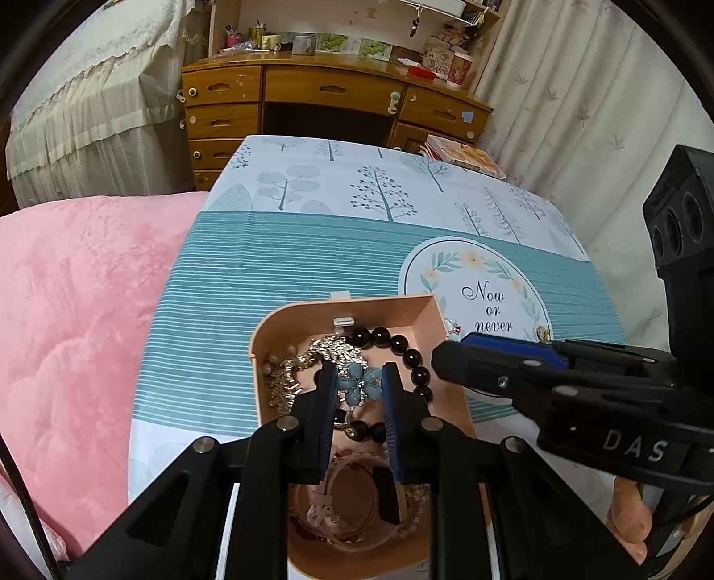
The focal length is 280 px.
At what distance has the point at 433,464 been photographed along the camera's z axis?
0.066m

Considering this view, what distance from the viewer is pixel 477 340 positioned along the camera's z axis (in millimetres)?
135

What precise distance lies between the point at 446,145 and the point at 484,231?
1.944ft

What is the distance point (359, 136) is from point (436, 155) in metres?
0.339

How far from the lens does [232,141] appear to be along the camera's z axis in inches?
34.59

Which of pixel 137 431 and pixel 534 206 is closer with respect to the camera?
pixel 137 431

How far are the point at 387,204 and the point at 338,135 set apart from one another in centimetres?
78.1

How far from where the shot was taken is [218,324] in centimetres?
20.6

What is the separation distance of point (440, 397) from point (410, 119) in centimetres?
99.5

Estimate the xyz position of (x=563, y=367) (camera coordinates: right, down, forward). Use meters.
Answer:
(0.098, 0.030, 0.099)

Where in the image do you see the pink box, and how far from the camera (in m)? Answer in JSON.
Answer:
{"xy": [267, 321], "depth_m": 0.165}

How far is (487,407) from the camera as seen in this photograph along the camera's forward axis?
209 millimetres

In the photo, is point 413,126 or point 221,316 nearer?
point 221,316

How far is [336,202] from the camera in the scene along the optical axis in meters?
0.313

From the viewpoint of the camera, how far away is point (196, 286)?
22.0 cm

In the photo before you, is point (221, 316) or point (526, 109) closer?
point (221, 316)

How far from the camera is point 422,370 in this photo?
202 mm

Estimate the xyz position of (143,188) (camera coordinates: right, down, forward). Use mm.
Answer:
(-935, -508, 865)
